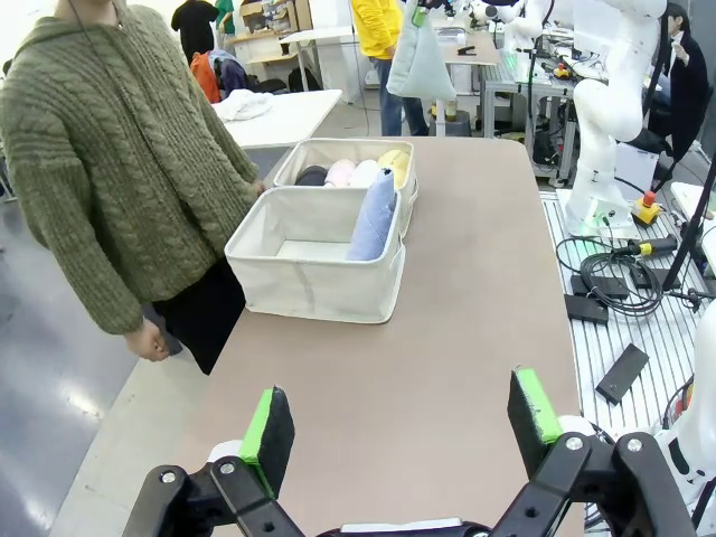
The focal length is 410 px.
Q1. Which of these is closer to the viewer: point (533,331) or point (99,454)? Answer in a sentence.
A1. Point (533,331) is nearer the lens.

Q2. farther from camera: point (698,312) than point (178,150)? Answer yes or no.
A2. Yes

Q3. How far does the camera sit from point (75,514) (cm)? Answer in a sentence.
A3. It's about 108.4 centimeters away.

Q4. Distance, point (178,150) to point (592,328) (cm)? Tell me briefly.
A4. ~98.1 centimeters

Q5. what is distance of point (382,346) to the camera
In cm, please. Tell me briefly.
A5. Roughly 67.3 centimeters from the viewpoint.

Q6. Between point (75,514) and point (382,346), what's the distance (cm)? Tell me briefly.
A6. Roughly 139.0 centimeters.

